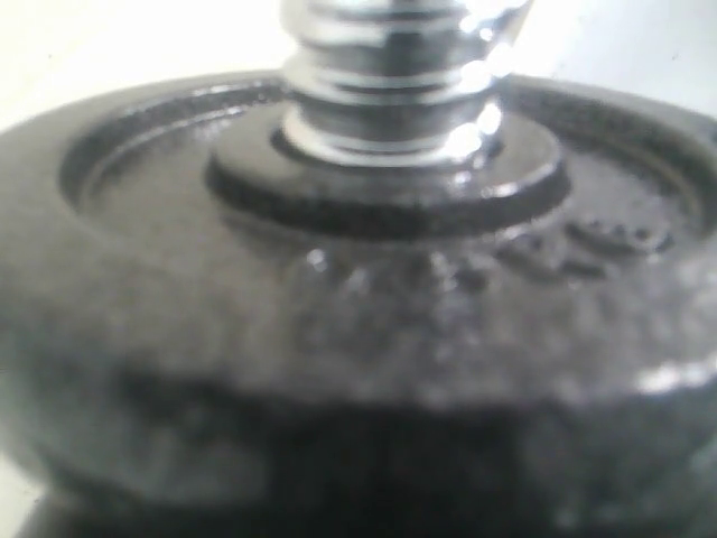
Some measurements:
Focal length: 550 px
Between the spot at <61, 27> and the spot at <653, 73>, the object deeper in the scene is the spot at <653, 73>.
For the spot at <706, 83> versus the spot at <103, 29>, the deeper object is the spot at <706, 83>.
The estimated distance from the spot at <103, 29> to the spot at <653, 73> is 7 in.
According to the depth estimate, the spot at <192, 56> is 7 in from the camera.
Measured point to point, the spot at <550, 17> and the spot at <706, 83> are 3 in apart.
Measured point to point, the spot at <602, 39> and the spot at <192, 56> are 5 in apart.
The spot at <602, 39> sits 8 in from the camera.
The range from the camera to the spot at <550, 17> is 7 in.
